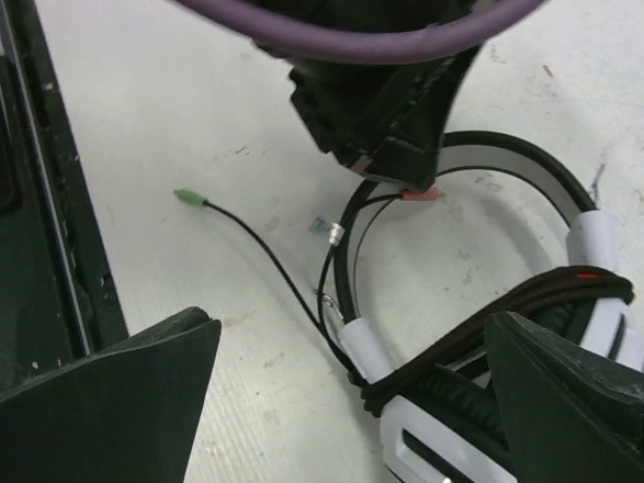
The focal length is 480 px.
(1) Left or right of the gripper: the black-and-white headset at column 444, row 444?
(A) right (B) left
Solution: A
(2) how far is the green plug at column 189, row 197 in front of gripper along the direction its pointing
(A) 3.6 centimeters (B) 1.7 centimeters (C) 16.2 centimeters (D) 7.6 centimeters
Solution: C
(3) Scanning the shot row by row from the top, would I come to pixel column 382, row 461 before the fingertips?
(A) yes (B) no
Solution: B
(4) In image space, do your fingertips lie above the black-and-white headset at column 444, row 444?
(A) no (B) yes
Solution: B
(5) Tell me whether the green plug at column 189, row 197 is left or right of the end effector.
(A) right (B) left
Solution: B
